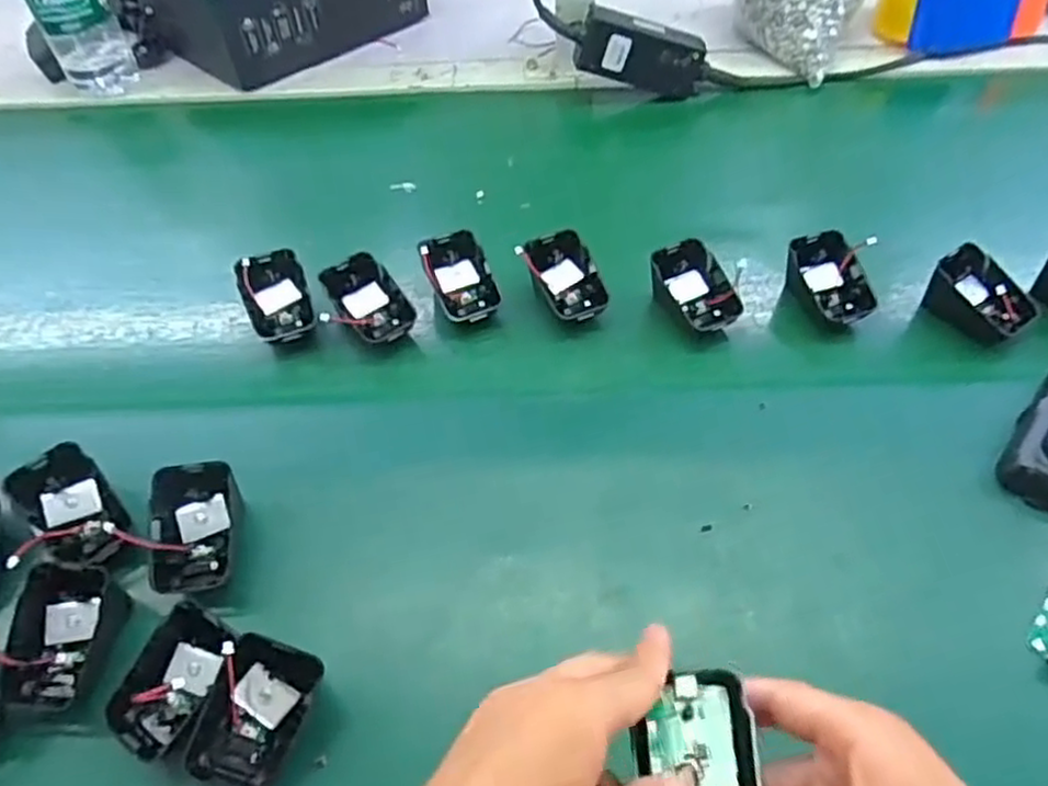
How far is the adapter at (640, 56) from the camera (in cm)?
70.0
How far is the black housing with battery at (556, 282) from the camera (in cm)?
54.4
